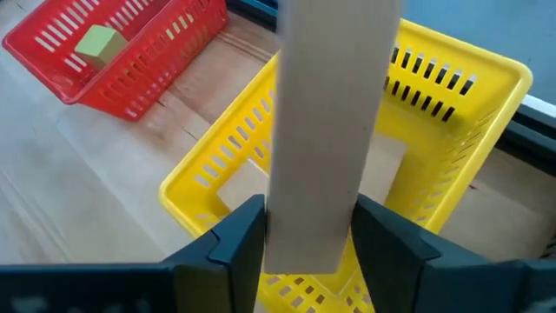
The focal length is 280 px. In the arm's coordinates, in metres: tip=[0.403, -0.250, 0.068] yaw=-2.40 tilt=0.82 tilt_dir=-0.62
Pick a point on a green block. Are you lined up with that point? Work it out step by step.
Green block: at (102, 43)
Going straight down, the gripper lands at: (308, 205)
Offset right in the image ≈ -0.167 m
Offset up in the image ≈ 0.152 m
Image right, in the arm's axes = (cos(yaw), sin(yaw)) = (cos(-2.40), sin(-2.40)) = (-0.737, -0.675)
Image up, in the arm's axes = (-sin(yaw), cos(yaw)) = (0.675, -0.737)
Move = offset right × image right + offset up × image up = -0.167 × (-0.737, -0.675) + 0.152 × (0.675, -0.737) = (0.226, 0.001) m
Target = tip + move = (0.403, -0.250) + (0.226, 0.001) = (0.629, -0.249) m
Distance to move = √(0.226² + 0.001²) = 0.226 m
Lined up (within 0.02 m)? 0.226 ≥ 0.02, so no
